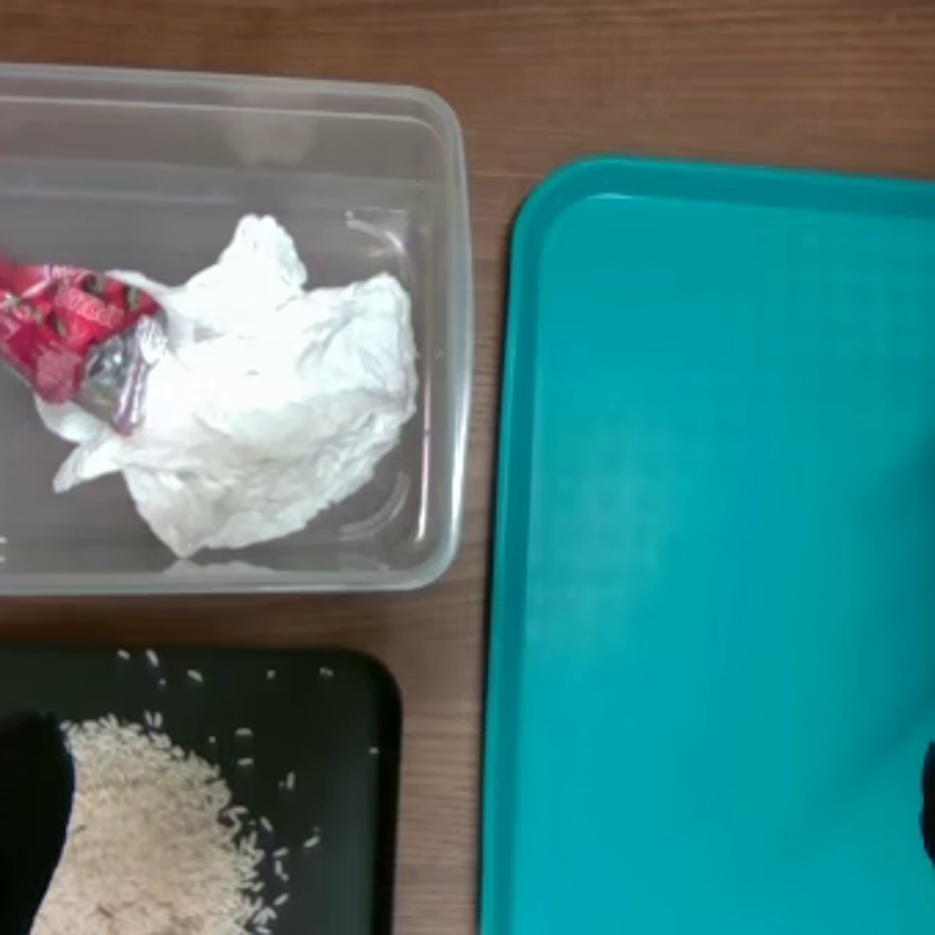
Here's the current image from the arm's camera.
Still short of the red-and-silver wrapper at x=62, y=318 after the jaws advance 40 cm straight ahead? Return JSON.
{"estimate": false}

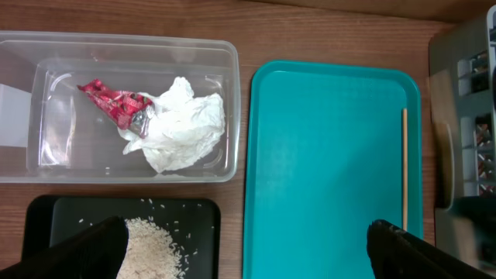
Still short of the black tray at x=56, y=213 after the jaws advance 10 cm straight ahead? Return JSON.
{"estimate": true}

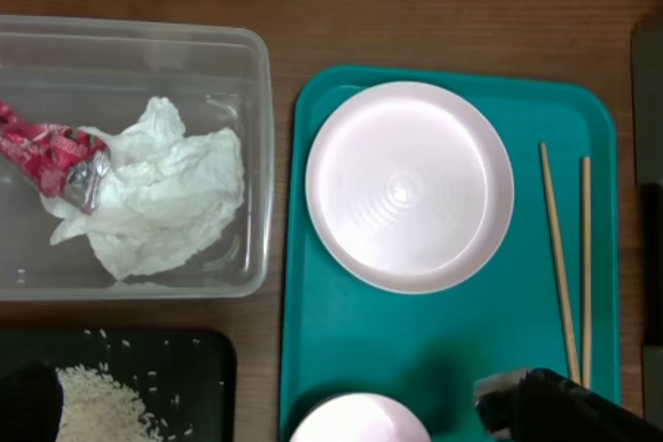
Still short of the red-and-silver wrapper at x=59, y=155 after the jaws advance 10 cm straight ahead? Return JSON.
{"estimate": true}

